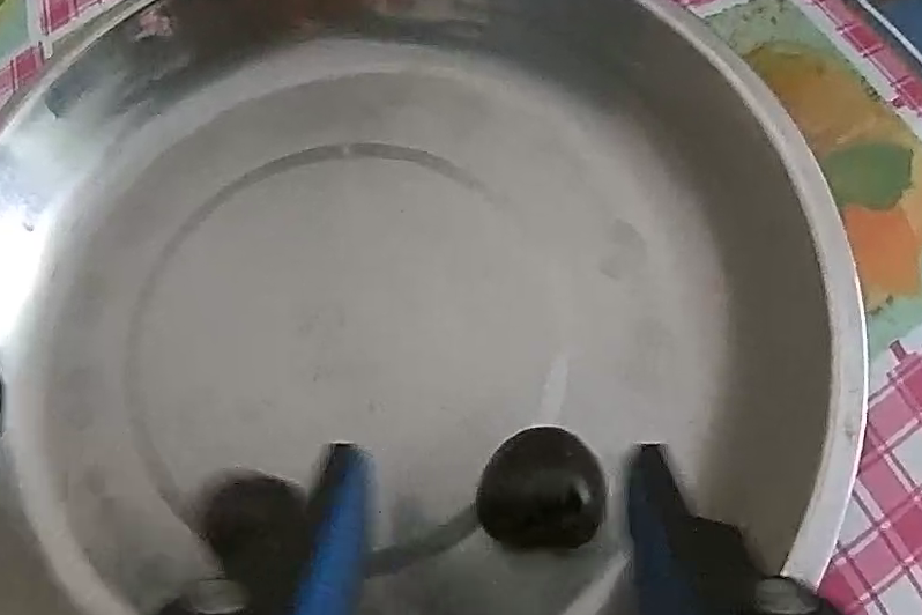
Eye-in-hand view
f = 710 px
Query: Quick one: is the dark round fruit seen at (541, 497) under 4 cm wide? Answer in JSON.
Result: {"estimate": true}
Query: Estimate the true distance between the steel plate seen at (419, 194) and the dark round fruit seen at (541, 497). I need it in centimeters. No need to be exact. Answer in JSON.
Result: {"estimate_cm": 9}
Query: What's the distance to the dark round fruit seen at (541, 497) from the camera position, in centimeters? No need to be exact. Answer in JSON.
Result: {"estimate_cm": 13}
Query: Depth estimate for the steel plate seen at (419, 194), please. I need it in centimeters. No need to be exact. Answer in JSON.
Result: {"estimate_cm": 18}
